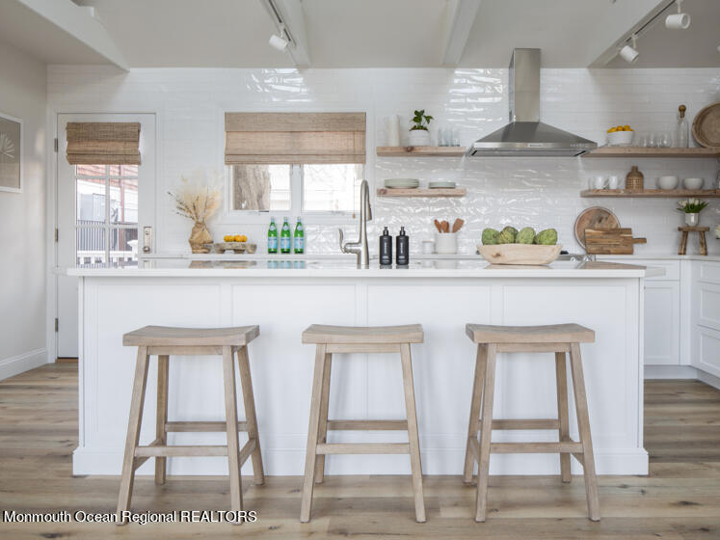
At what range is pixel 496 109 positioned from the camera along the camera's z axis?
465 centimetres

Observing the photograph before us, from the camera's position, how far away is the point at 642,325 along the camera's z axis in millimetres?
2324

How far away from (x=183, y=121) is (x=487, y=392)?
3908 millimetres

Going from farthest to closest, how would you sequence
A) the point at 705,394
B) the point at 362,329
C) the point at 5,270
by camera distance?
the point at 5,270 → the point at 705,394 → the point at 362,329

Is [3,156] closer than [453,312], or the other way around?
[453,312]

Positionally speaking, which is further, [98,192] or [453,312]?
[98,192]

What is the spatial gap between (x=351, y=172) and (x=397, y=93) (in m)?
0.79

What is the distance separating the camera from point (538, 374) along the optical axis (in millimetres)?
2358

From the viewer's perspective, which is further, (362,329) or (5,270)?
(5,270)

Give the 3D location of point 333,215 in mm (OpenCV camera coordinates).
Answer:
(-227, -483, 4814)

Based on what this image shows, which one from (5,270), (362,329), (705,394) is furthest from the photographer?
(5,270)

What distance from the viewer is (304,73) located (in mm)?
4733

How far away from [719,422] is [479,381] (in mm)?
1828

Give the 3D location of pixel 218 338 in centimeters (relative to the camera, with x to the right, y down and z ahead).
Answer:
(-53, 26, 204)

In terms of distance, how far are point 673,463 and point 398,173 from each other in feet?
10.1

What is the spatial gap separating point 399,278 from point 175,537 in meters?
1.30

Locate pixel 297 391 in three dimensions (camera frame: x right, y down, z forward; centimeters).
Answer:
(-27, 54, 241)

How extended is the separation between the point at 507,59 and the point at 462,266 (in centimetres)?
277

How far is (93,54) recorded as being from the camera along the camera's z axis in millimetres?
4472

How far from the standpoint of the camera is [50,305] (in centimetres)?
481

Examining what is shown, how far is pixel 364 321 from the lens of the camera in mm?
2385

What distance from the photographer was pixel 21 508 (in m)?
2.14

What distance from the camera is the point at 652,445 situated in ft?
8.77
